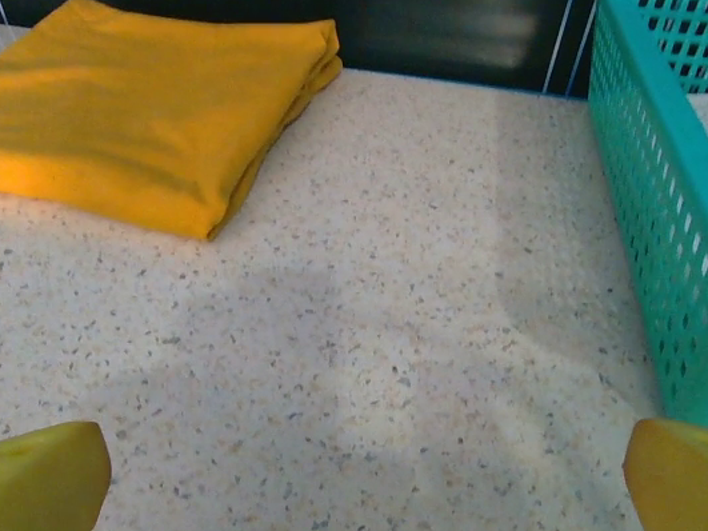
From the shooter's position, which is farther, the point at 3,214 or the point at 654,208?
the point at 3,214

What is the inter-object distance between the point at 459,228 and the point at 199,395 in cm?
15.8

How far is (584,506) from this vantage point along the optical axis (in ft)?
0.593

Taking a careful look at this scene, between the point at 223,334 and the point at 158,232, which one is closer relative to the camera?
the point at 223,334

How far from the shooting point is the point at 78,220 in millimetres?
279

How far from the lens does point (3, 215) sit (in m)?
0.280

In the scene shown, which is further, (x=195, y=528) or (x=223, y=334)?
(x=223, y=334)

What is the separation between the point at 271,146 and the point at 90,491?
26.1 cm

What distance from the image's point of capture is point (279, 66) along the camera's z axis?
13.89 inches

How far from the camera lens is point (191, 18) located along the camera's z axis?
45.2 centimetres

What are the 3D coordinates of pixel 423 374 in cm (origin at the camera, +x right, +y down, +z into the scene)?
(2.9, 4.5, 21.8)

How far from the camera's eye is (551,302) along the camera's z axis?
24.8cm

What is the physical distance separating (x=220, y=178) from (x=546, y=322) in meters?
0.177

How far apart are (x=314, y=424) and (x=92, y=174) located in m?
0.176

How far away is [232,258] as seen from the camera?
0.262 meters

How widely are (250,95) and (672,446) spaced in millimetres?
306

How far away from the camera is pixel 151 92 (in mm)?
341

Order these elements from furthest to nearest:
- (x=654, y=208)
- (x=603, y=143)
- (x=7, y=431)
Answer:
1. (x=603, y=143)
2. (x=654, y=208)
3. (x=7, y=431)

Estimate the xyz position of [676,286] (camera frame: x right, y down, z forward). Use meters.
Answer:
(0.118, 0.008, 0.188)

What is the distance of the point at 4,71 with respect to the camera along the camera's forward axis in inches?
13.58

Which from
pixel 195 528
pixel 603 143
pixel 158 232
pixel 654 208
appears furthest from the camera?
pixel 603 143

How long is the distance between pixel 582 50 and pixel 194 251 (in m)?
0.333

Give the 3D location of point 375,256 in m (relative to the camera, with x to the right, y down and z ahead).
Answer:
(0.011, -0.005, 0.267)
